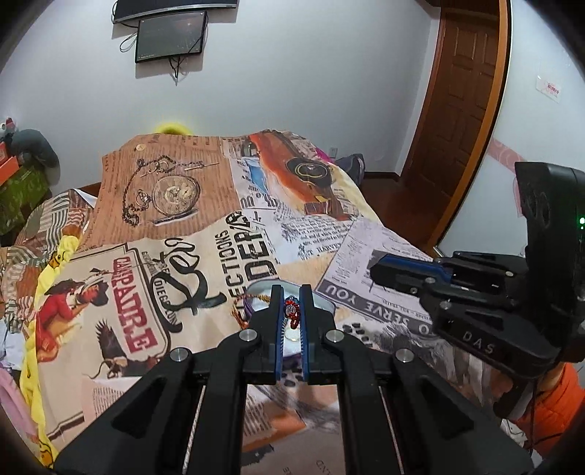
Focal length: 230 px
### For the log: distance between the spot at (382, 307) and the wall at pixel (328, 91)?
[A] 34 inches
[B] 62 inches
B

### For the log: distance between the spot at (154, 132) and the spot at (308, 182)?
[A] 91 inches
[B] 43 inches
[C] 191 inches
B

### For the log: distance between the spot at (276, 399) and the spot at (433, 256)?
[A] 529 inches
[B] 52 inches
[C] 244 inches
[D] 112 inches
B

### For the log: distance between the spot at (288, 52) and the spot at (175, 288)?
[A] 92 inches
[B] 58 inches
B

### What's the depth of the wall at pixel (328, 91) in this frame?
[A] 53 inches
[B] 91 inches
A

